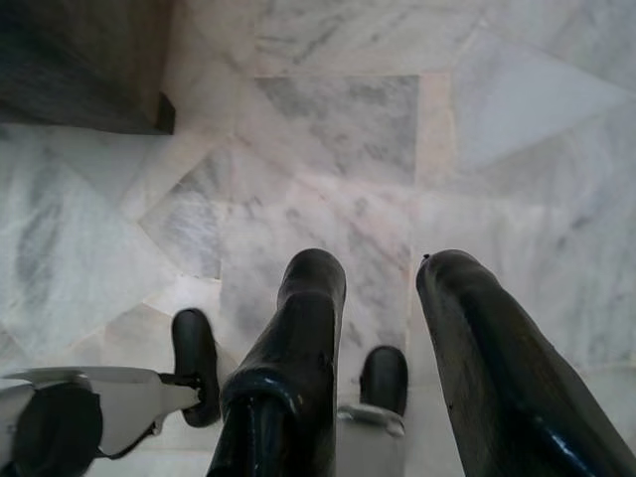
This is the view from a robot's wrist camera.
Compute the depth of point column 266, row 100 in camera coordinates.
A) 4 in
B) 15 in
C) 8 in
D) 27 in
=> D
For the log: distance between point column 349, row 250 and point column 266, row 100?
A) 52 in
B) 24 in
C) 11 in
=> C
closer to camera: point column 575, row 316 or point column 331, row 385?
A) point column 331, row 385
B) point column 575, row 316
=> A
